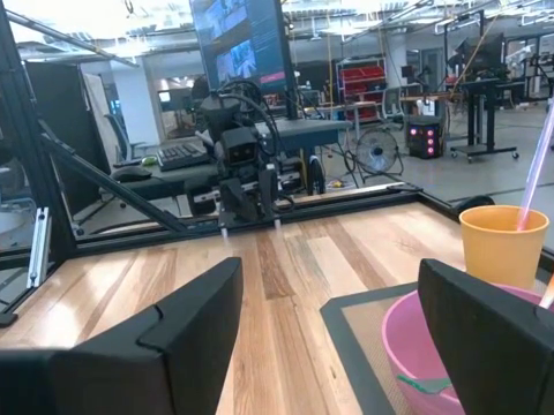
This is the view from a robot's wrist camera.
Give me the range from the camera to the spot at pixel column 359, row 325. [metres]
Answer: It's about 0.413 metres away.
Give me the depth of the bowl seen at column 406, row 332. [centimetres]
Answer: 30.9 centimetres from the camera.
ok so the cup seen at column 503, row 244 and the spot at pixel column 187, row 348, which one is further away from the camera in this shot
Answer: That's the cup seen at column 503, row 244.
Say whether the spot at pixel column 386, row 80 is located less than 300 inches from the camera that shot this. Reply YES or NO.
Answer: YES
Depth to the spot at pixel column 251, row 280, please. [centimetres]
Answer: About 55.6 centimetres from the camera.
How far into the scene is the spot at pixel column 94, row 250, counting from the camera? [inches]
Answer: Roughly 29.5 inches from the viewpoint.
